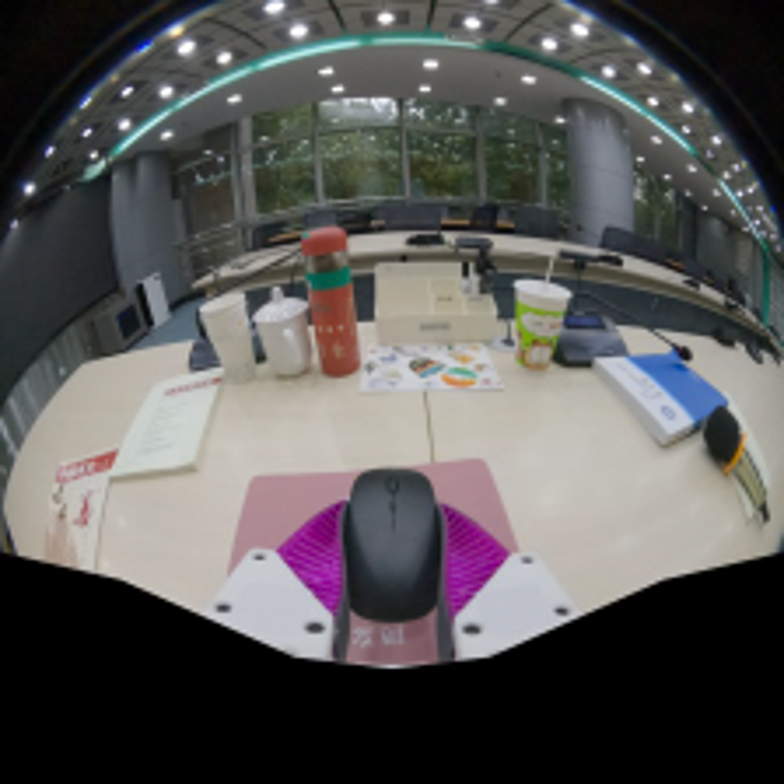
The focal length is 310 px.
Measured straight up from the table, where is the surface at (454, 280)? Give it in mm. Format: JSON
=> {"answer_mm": 95}
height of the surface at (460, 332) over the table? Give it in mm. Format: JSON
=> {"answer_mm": 23}
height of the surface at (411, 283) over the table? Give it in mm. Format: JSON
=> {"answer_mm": 91}
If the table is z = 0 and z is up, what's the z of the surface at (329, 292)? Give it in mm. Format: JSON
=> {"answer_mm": 137}
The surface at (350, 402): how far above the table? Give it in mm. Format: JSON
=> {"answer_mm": 0}
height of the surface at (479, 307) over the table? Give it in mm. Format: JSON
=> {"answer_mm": 60}
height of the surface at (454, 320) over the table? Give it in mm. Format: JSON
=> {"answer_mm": 46}
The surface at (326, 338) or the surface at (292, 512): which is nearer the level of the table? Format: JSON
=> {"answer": "surface at (292, 512)"}
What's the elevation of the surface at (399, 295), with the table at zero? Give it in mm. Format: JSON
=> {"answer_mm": 75}
